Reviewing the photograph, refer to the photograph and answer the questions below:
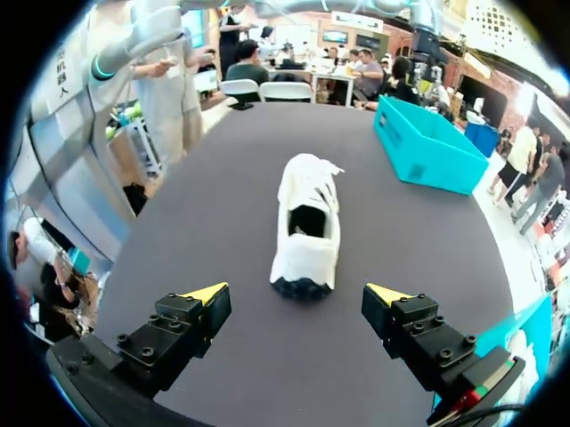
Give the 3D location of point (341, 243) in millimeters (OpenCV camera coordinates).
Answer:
(76, 42, 315)

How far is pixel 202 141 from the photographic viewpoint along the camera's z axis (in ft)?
1.81

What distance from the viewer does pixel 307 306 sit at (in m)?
0.25

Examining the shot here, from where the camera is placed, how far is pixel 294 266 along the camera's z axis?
20.2 cm

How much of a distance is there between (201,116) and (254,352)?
135.4 cm

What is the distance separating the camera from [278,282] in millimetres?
250

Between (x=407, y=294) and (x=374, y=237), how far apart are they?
12.1 cm

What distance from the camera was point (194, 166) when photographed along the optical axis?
1.503ft

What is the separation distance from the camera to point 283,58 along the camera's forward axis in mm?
2190

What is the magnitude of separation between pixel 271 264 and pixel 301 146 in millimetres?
366

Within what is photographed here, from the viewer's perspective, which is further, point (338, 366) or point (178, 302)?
point (338, 366)

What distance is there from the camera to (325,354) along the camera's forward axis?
0.20 metres

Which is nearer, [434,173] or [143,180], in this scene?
[434,173]

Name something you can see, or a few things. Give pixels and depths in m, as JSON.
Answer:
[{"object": "sneaker", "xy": [307, 223], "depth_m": 0.286}]

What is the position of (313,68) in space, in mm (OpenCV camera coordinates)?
(238, -2186, 2064)

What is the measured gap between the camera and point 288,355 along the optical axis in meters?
0.20

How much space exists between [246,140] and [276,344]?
1.816ft

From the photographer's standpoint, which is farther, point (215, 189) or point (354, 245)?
point (215, 189)
